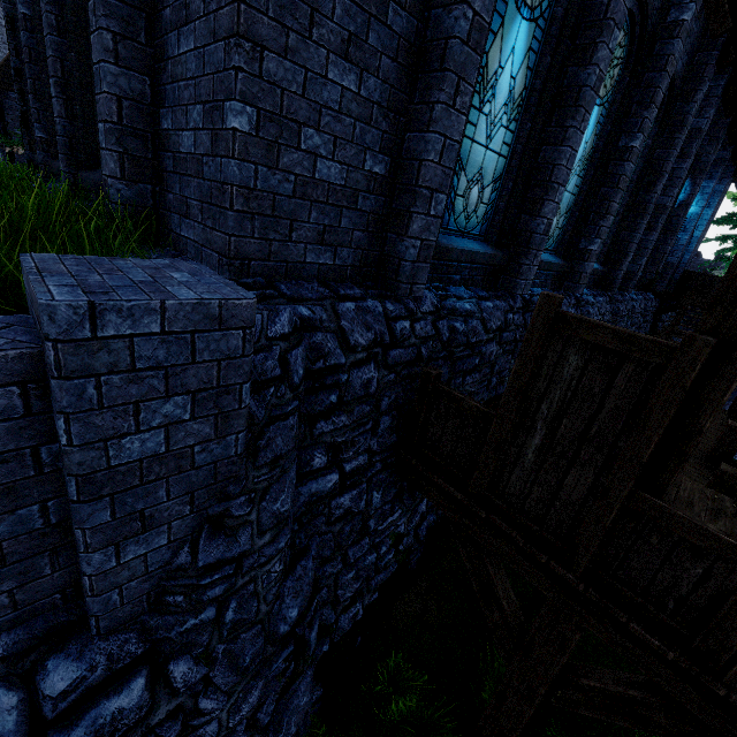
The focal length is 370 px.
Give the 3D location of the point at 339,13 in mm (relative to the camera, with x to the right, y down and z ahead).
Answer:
(-232, -2806, 2910)

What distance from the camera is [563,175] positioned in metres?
5.61

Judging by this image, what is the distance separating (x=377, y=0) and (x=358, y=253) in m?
2.06

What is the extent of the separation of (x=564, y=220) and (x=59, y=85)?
28.7 ft

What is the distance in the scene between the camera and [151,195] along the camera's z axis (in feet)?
13.2

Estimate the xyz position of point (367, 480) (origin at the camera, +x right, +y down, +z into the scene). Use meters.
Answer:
(-0.01, 1.32, 4.34)

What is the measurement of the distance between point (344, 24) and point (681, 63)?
9.63 m

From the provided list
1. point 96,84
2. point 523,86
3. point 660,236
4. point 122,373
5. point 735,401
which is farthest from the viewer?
point 660,236

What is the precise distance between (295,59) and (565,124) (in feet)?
14.4

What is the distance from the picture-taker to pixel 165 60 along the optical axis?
344cm

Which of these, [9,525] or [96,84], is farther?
[96,84]

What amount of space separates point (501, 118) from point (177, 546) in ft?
19.5

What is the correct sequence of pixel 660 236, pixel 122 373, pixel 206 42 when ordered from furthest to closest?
pixel 660 236, pixel 206 42, pixel 122 373

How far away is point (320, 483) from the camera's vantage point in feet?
11.9

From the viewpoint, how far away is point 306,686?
13.0 feet

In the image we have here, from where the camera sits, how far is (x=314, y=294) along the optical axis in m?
3.52

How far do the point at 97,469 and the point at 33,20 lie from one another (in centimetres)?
900

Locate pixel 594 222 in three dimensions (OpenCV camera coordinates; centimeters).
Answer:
(479, -308, 779)

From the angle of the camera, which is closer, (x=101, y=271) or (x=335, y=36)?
(x=101, y=271)

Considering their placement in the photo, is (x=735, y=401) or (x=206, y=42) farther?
(x=735, y=401)

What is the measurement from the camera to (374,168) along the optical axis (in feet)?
12.2

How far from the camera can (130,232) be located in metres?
4.04

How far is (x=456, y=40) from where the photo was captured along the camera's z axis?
3266 millimetres
